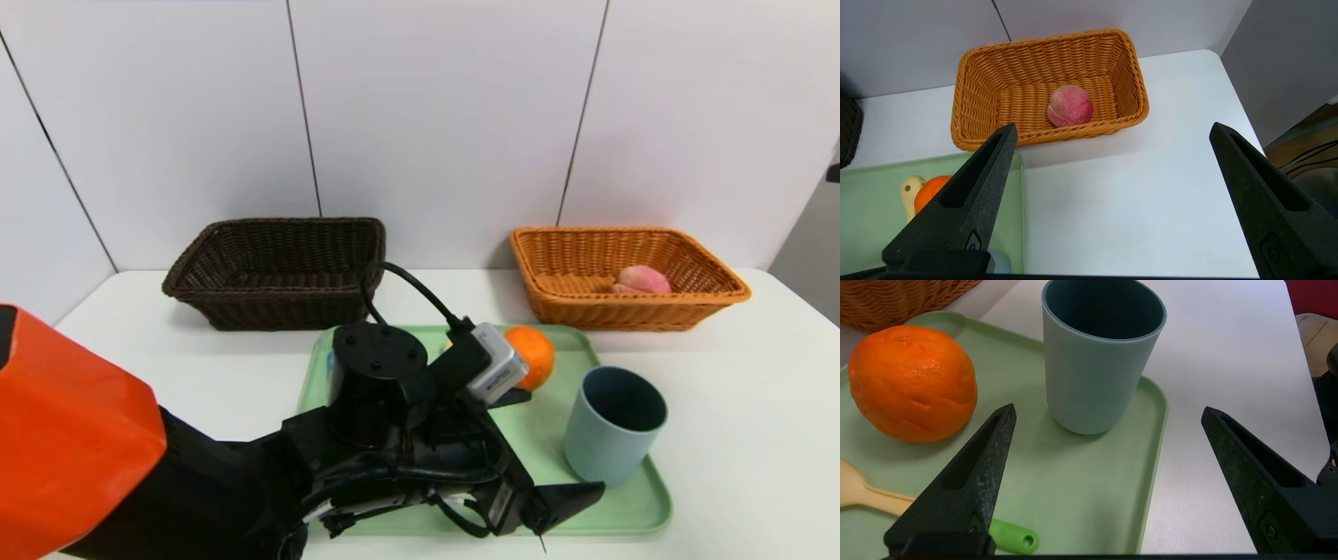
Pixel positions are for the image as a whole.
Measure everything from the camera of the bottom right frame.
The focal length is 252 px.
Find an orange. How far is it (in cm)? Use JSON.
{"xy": [913, 383], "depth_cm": 14.2}
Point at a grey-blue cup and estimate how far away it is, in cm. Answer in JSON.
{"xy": [1096, 366], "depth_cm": 14.0}
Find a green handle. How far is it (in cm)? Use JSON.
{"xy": [1013, 537], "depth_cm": 15.6}
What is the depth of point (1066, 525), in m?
0.172
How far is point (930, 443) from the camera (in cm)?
19.2
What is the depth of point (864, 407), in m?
0.145
